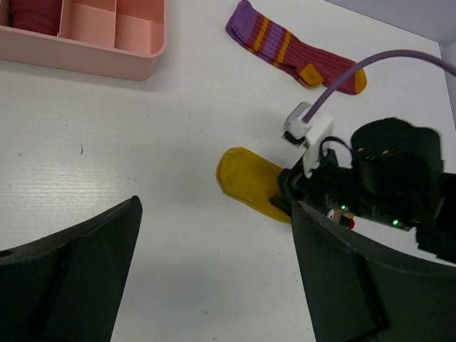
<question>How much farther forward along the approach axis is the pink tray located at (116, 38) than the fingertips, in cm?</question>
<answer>Roughly 33.5 cm.</answer>
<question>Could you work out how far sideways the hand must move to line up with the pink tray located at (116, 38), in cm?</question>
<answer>16.4 cm to the left.</answer>
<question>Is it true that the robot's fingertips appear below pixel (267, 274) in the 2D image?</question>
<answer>No.</answer>
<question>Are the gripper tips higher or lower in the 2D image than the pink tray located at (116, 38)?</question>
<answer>Lower.</answer>
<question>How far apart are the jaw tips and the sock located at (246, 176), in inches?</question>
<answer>Roughly 12.3 in.</answer>
